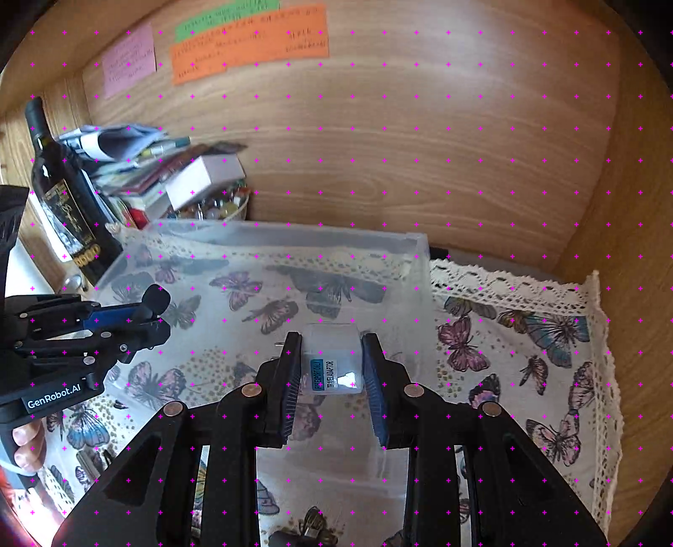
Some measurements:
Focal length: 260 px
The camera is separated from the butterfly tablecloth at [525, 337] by 19.2 cm.
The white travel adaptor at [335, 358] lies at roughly 10.7 cm from the camera.
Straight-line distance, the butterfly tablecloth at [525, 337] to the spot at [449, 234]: 15.3 cm.
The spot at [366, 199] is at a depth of 29.0 cm.
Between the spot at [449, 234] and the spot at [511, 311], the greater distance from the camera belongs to the spot at [449, 234].
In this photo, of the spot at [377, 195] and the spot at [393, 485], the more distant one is the spot at [377, 195].
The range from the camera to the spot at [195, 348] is 20.1 cm.
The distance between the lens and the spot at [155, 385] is 17.3 cm.
